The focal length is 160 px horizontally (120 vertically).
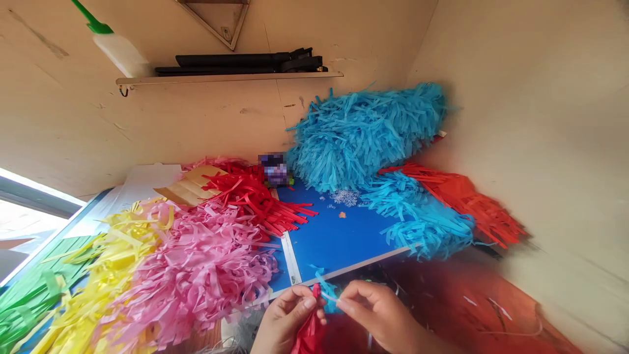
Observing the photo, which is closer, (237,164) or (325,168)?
(325,168)

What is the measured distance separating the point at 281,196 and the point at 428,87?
65.0 cm

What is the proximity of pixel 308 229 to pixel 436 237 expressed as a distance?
12.98 inches

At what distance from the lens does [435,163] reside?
1.942 ft

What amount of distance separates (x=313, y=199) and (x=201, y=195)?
36.6 cm

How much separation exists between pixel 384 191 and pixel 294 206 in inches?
12.28

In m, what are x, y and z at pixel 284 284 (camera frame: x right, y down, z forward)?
(-0.073, 0.301, 0.328)

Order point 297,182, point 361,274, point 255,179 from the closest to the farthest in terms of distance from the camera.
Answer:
point 361,274
point 255,179
point 297,182

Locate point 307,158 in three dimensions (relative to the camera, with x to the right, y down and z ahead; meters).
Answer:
(-0.040, -0.090, 0.574)

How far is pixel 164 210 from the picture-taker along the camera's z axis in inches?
15.88

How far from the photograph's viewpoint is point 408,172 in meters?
0.592

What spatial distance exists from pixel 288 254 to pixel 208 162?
0.522 m

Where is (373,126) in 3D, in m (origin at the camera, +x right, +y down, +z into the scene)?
(0.166, -0.202, 0.470)

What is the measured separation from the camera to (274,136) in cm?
62.5

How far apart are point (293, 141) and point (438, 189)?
57.6 cm

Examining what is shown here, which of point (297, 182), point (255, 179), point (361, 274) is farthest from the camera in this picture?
point (297, 182)

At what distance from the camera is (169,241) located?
369 mm

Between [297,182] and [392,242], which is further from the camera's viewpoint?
[297,182]

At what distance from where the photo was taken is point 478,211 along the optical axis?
1.446 feet

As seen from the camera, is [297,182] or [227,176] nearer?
[227,176]

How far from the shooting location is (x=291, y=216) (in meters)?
0.465

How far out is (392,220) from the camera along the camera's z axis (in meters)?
0.444

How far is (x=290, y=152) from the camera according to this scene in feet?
2.147
